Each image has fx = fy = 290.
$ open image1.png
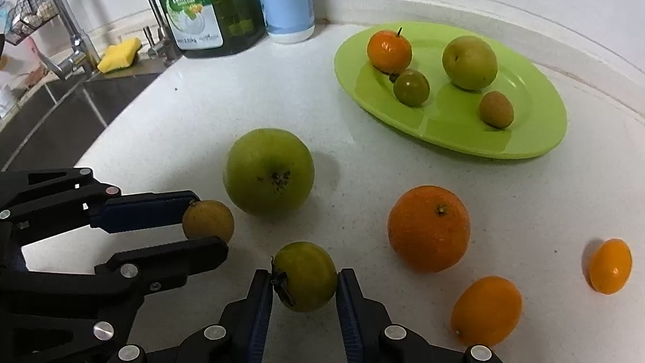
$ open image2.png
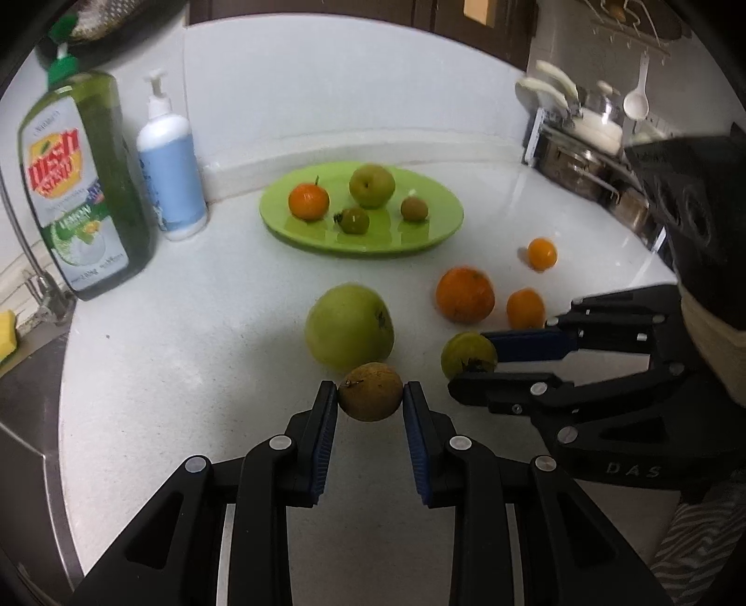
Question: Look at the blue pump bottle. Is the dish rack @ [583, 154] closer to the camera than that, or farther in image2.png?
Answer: Farther

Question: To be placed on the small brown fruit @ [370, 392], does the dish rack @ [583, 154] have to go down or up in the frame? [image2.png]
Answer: Down

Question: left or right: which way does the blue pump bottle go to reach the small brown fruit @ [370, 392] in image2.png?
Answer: Right

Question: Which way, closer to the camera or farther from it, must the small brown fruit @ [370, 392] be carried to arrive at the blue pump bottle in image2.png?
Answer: Farther

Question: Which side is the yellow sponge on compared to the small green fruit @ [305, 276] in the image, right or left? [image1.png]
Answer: Left

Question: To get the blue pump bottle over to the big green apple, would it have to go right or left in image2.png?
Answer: Right

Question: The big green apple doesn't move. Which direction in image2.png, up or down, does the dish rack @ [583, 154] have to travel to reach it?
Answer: Down

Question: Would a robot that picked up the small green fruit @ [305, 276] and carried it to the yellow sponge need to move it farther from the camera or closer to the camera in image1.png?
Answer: Farther

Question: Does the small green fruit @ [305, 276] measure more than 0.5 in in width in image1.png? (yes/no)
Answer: Yes

